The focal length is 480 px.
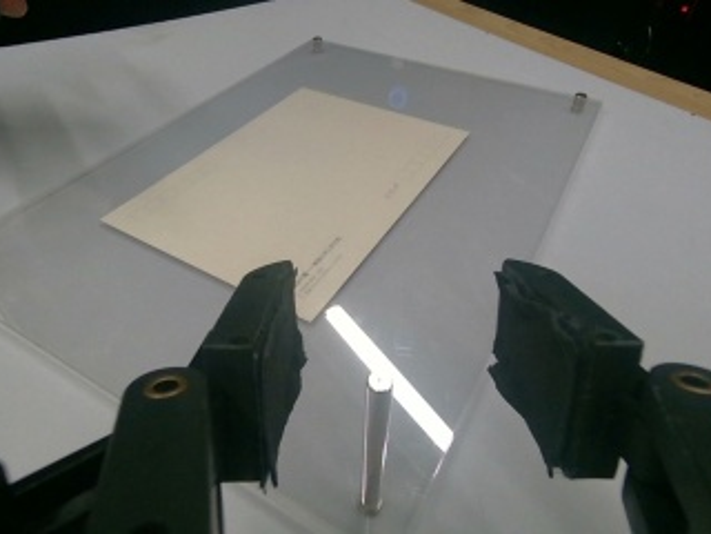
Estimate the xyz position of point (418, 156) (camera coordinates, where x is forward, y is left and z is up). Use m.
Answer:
(0.293, -0.038, 0.067)

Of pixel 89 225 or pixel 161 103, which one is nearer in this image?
pixel 89 225

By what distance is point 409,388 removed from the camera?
18.1 centimetres

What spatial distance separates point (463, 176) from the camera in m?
0.280

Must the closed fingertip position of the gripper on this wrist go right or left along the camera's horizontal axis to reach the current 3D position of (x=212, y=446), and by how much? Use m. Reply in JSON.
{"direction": "left", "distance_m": 0.026}

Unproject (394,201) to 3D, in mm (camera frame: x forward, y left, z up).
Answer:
(261, -21, 35)

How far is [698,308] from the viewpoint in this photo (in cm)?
21.1

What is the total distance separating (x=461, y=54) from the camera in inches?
16.25

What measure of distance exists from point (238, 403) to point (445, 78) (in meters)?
0.359

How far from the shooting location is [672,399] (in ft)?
0.204

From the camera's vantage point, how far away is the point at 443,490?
0.506 feet

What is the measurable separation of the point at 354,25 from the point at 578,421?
464mm

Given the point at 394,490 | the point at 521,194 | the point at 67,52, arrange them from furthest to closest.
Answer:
1. the point at 67,52
2. the point at 521,194
3. the point at 394,490

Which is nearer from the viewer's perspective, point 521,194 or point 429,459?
point 429,459

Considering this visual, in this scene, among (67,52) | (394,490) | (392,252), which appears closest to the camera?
(394,490)

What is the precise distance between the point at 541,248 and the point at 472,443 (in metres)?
0.112

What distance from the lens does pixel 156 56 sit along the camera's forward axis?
1.310 feet

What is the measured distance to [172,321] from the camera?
0.201 meters

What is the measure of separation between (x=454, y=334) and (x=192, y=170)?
0.589ft

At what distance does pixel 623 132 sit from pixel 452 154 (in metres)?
0.123

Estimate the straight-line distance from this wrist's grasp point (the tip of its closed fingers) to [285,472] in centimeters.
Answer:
8.2

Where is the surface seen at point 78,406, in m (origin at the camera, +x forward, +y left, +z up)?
(0.173, 0.100, -0.050)

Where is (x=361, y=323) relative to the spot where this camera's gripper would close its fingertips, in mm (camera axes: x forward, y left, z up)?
(89, 6, -17)

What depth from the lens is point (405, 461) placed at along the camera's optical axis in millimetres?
161

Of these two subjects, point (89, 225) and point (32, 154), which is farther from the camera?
point (32, 154)

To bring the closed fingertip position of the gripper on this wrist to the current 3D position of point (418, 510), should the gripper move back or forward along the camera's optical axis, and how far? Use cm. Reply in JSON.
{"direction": "forward", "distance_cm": 3.7}

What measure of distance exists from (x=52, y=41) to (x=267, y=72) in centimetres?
20.9
